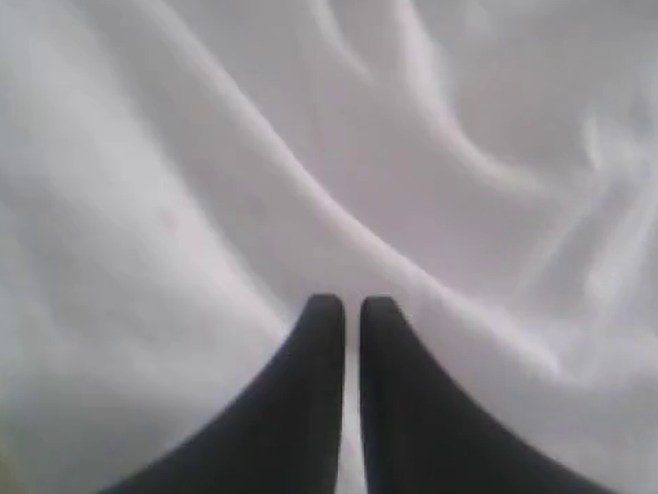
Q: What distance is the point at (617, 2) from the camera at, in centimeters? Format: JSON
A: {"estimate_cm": 20.5}
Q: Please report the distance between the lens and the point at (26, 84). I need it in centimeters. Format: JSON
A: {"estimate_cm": 13.1}
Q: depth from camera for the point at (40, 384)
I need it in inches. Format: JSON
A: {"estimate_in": 5.4}
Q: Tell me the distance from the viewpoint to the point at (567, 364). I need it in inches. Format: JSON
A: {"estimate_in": 7.8}
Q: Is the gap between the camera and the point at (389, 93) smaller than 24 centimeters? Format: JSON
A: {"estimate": true}
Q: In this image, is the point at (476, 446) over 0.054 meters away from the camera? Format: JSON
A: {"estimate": true}
